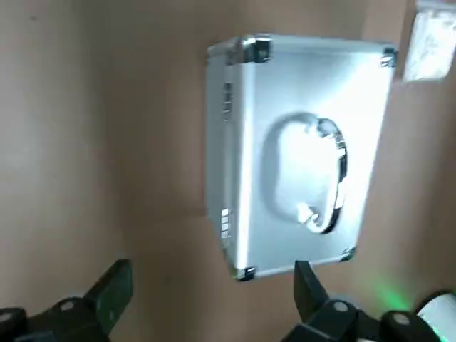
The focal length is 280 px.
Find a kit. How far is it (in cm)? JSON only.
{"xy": [299, 149], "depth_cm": 26.5}
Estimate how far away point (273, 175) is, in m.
0.267
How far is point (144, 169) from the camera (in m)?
0.385
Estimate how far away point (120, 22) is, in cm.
31.8
